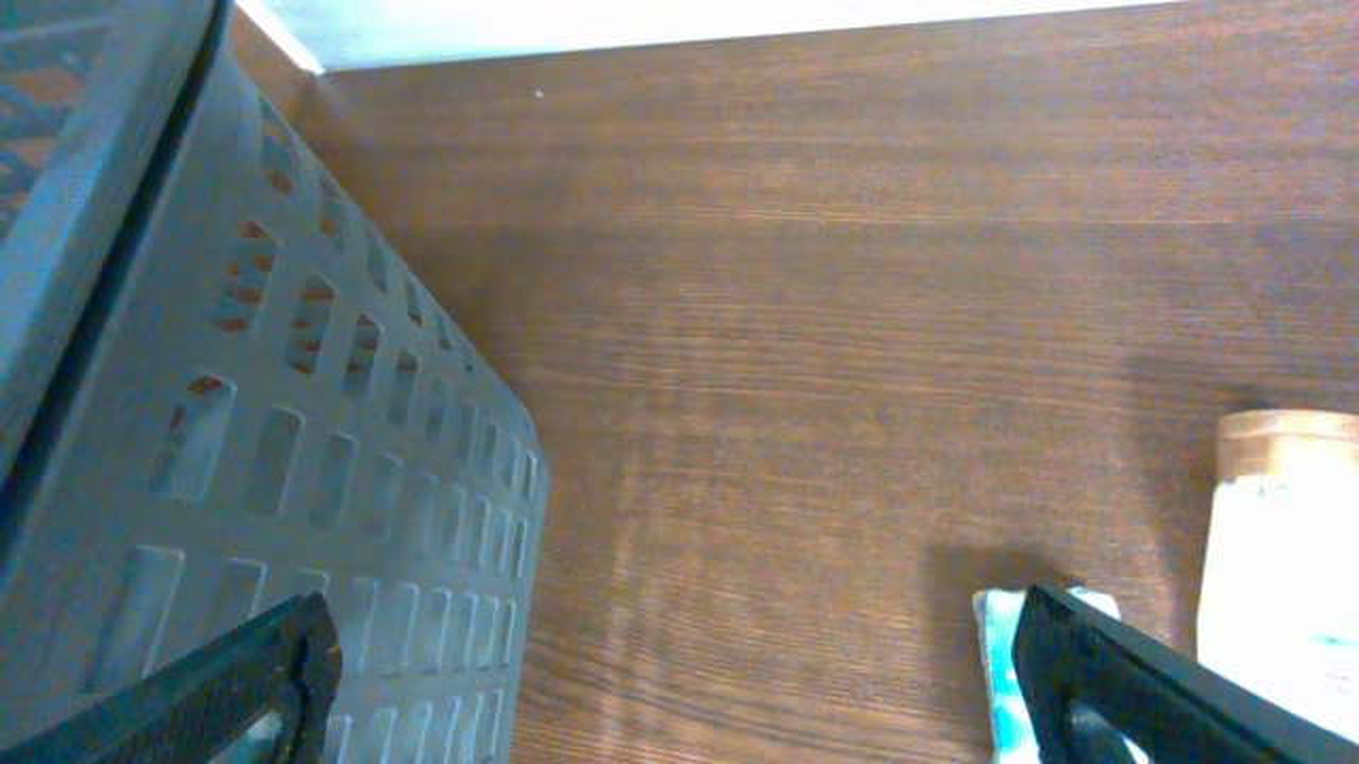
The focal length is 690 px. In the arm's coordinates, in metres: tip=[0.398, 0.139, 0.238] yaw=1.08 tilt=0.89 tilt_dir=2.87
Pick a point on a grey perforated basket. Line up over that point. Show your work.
Grey perforated basket: pixel (289, 453)
Where the gripper would land: (817, 663)
Offset right in the image ≈ -0.105 m
Offset up in the image ≈ 0.042 m
Image right, in the arm's axes = (cos(yaw), sin(yaw)) = (cos(1.08), sin(1.08)) = (0.471, 0.882)
Image up, in the arm's axes = (-sin(yaw), cos(yaw)) = (-0.882, 0.471)
Move = offset right × image right + offset up × image up = -0.105 × (0.471, 0.882) + 0.042 × (-0.882, 0.471) = (-0.086, -0.073) m
Target = tip + move = (0.398, 0.139) + (-0.086, -0.073) = (0.312, 0.066) m
Distance to move = √((-0.086)² + (-0.073)²) = 0.113 m
Already lined up (within 0.02 m)? 0.113 ≥ 0.02, so no
